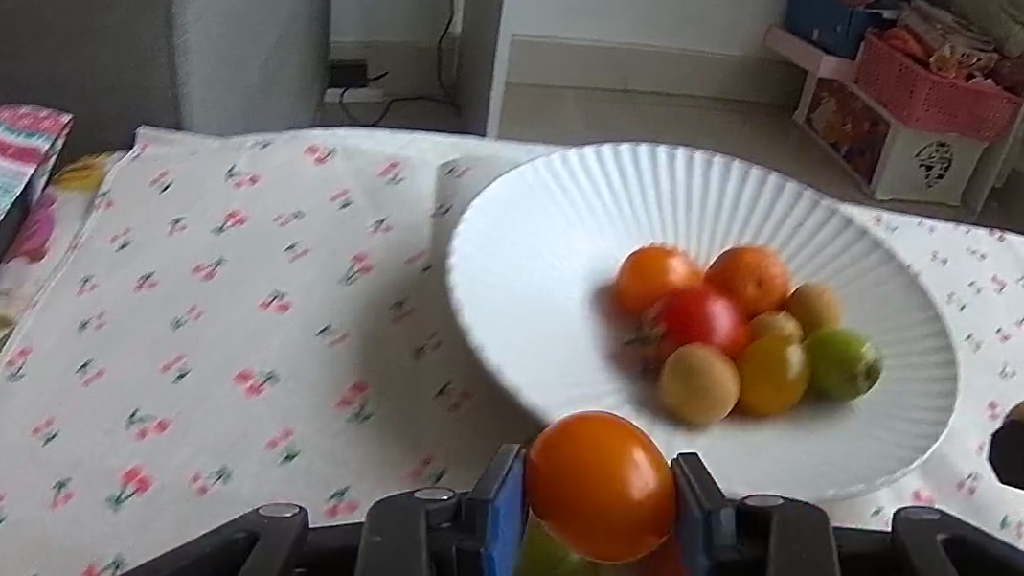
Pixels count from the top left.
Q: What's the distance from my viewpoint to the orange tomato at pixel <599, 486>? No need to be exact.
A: 13 centimeters
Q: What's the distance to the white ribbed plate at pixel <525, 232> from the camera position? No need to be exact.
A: 29 centimeters
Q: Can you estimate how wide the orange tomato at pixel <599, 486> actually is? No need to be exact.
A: 3 centimeters
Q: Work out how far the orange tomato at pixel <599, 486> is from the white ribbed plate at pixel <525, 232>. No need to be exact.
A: 18 centimeters
